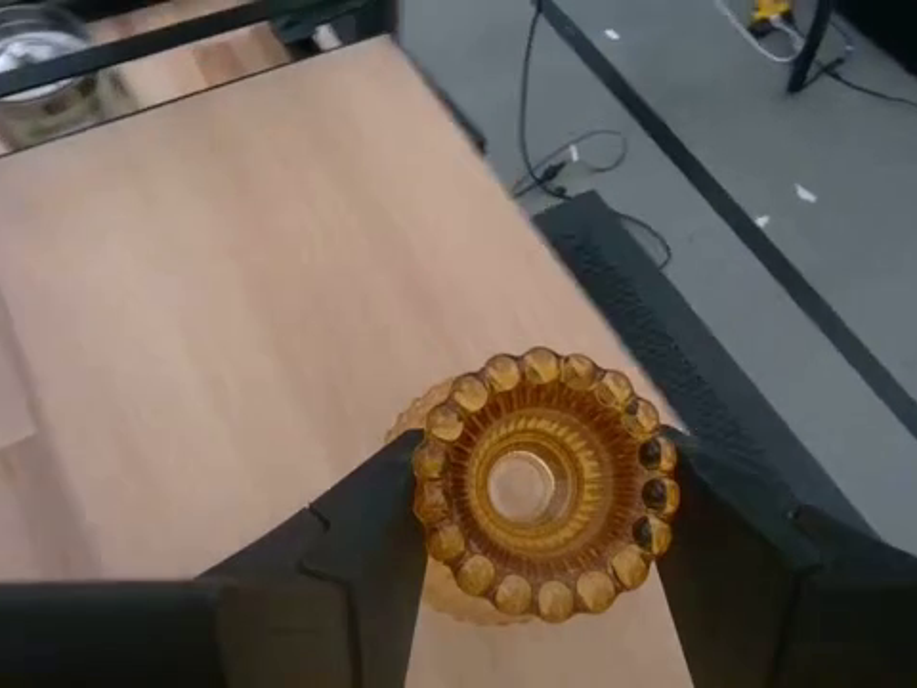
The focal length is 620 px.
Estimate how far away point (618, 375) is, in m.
0.096
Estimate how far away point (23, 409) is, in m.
0.352
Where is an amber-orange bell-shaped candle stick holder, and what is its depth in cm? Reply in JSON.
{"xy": [545, 459], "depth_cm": 9.7}
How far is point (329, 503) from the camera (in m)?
0.074
